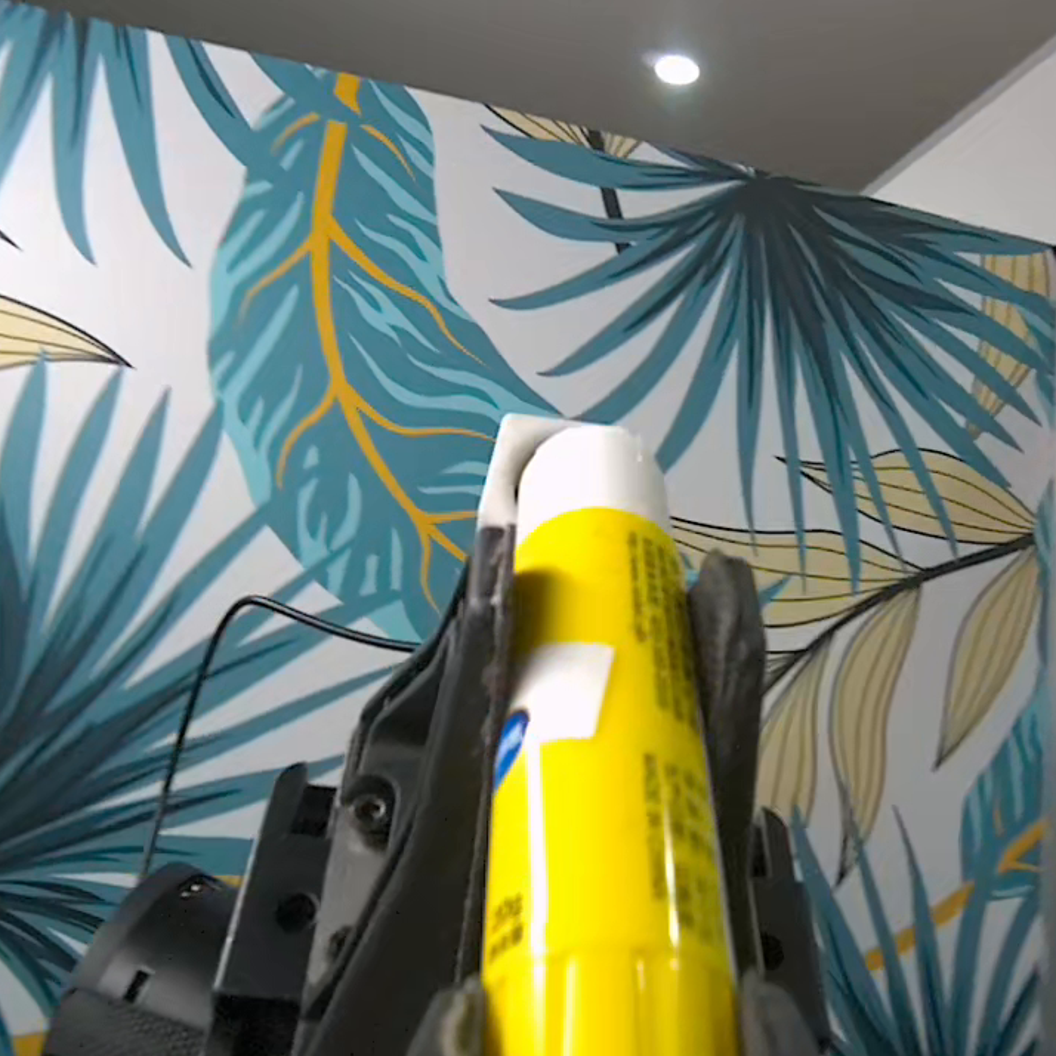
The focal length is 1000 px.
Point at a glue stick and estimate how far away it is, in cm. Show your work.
Pixel: (602, 828)
Opposite edges: (487, 840), (721, 840)
Apparent span = 721 - 487 = 234 px
Actual span ≈ 2.3 cm
Distance from the camera = focal length × actual span / apparent span = 1000 × 2.3 / 234 = 9.8 cm
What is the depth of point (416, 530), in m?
0.636
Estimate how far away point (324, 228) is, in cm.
63.1
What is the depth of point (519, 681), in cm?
11.4
